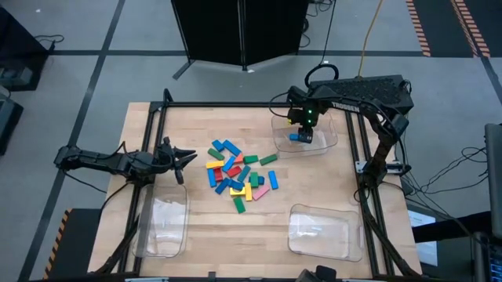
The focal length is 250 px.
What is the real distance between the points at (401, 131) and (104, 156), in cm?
93.4
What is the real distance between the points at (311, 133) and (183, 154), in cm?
49.0
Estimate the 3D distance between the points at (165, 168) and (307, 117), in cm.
54.4
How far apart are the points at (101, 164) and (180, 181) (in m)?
0.27
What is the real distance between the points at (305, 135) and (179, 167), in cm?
48.0
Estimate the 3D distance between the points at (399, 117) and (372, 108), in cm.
8.3
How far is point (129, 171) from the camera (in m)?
0.81
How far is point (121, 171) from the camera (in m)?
0.83
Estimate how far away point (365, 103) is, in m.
0.72
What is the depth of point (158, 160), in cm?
86.7
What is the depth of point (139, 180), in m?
0.92
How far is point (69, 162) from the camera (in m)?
0.86
